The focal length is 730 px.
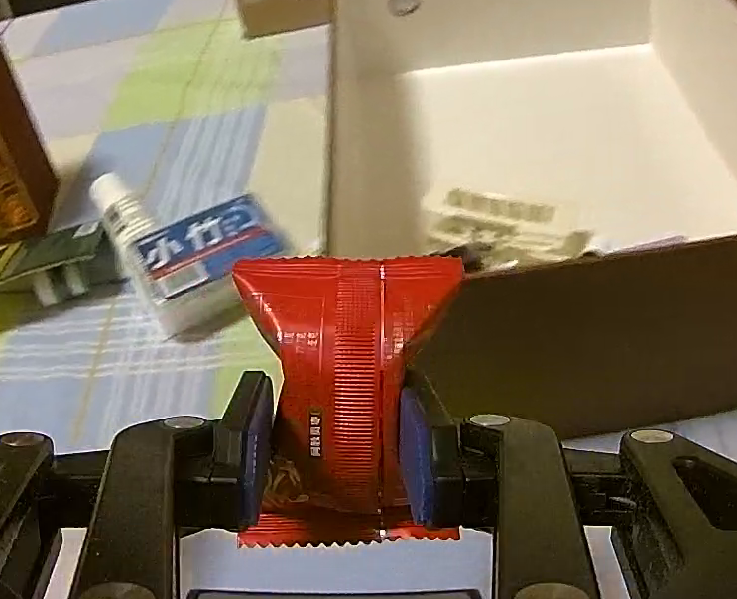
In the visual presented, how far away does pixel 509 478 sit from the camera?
85 mm

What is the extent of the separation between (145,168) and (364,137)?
168 mm

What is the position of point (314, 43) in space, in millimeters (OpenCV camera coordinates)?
(-47, -226, 631)

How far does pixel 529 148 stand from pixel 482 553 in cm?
28.5

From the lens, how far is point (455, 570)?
0.305 m

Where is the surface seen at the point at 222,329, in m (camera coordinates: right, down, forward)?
(-0.083, 0.018, 0.420)

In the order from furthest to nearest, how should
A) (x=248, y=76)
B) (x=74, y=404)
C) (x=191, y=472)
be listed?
(x=248, y=76) → (x=74, y=404) → (x=191, y=472)

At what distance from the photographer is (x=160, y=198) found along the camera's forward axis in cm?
51.1

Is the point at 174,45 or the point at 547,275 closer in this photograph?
the point at 547,275

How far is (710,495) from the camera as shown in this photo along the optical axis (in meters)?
0.082

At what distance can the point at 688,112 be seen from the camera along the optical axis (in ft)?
1.615

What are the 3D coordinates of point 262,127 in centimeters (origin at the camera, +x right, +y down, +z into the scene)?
(-8.0, -13.0, 55.1)

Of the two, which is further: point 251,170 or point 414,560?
point 251,170

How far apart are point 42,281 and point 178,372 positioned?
0.378 feet

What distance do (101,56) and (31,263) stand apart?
324mm

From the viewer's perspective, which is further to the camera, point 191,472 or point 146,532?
point 191,472

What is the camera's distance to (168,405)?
1.268 ft

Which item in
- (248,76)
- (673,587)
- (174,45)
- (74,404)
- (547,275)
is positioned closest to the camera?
(673,587)

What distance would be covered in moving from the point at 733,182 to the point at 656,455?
41.5cm

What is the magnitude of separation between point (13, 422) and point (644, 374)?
0.332 metres

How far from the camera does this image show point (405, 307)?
0.145 metres

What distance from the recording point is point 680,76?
0.504 metres

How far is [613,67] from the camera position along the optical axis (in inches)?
21.29
